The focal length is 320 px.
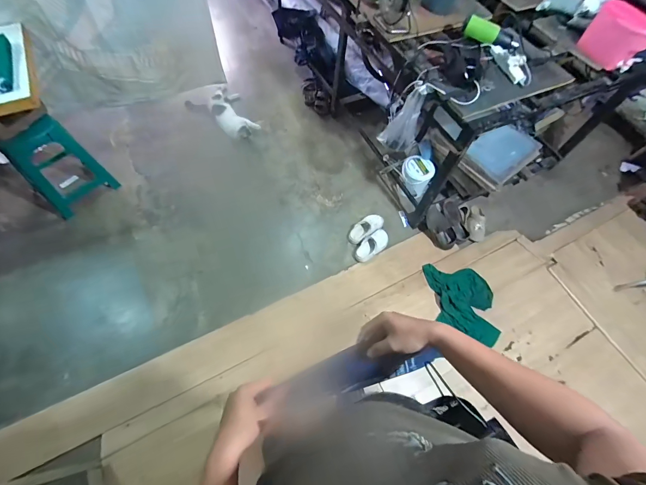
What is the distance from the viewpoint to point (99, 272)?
1.750m

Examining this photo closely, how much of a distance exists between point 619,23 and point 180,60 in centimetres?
224.1

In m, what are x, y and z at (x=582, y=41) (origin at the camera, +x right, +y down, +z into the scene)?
(1.270, -0.982, 1.491)

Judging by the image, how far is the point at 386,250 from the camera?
1.888 m

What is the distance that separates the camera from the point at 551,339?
1661 mm

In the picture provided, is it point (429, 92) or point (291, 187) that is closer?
point (429, 92)

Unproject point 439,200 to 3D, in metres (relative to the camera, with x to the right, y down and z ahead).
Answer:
(0.695, -0.250, 1.857)

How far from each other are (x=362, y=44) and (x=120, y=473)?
2338 mm

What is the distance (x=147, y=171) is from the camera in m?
2.111

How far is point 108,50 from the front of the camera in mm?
1710

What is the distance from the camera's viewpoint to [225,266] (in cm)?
192.7

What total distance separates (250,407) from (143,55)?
82.36 inches

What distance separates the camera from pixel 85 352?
1.597 meters

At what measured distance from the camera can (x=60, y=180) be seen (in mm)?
2086

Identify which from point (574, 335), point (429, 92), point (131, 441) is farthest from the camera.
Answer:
point (574, 335)

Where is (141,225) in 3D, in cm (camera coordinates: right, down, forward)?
(-106.4, -10.0, 188.2)

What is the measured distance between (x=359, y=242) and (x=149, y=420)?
51.88 inches

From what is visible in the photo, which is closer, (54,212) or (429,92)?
(429,92)

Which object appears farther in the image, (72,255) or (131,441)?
(72,255)

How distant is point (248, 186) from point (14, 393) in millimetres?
1551

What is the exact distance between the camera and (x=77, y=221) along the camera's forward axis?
191.3 centimetres

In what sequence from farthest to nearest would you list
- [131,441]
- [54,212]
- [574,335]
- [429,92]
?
[54,212], [574,335], [131,441], [429,92]

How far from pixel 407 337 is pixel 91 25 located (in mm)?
2064
